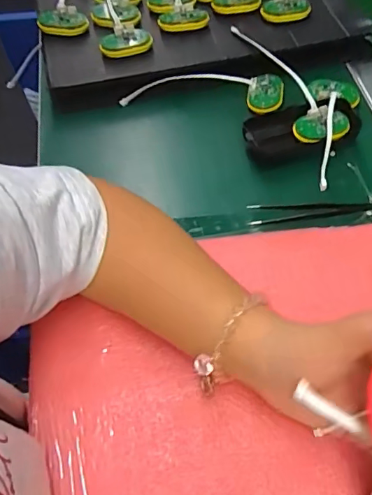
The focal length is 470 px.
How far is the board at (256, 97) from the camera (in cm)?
48.2
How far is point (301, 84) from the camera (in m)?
0.465
